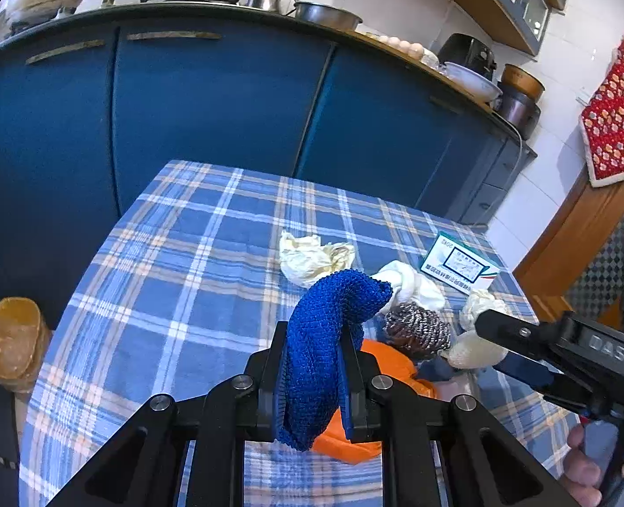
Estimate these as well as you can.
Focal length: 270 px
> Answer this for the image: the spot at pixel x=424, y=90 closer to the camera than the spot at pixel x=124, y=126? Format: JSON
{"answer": false}
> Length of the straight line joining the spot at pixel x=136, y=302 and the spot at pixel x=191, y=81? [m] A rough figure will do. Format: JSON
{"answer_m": 0.37}
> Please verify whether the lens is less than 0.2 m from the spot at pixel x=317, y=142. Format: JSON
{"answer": false}
